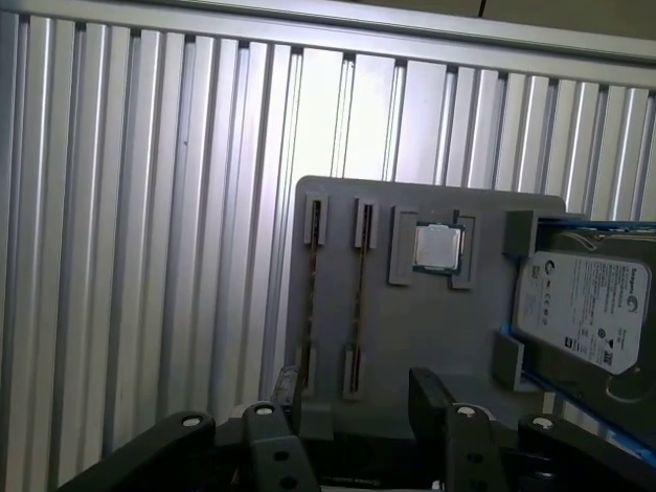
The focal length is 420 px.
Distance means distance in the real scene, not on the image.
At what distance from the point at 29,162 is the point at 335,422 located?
0.301 m

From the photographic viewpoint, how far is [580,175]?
1.043 ft

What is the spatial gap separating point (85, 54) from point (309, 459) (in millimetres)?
333

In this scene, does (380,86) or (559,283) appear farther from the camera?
(380,86)

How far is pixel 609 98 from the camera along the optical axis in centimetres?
31.6

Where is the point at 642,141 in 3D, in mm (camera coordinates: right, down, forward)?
(245, -81, 320)

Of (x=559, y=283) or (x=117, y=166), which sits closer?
(x=559, y=283)

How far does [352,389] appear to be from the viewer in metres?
0.297

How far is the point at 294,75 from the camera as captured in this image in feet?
1.008

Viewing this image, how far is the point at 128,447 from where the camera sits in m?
0.088

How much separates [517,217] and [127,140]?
0.289 metres

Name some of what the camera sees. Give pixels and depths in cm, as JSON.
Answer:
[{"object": "grey holder", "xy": [429, 320], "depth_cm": 31.4}, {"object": "slatted metal table", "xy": [146, 204], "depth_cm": 30.7}, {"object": "processor chip", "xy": [438, 247], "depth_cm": 30.2}]

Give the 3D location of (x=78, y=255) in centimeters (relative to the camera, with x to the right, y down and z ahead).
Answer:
(-18.7, 0.8, 30.8)

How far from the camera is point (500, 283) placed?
1.031ft

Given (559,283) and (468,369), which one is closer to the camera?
(559,283)

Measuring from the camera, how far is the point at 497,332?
12.34 inches

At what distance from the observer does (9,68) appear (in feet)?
0.981

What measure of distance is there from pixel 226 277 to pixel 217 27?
0.185 m
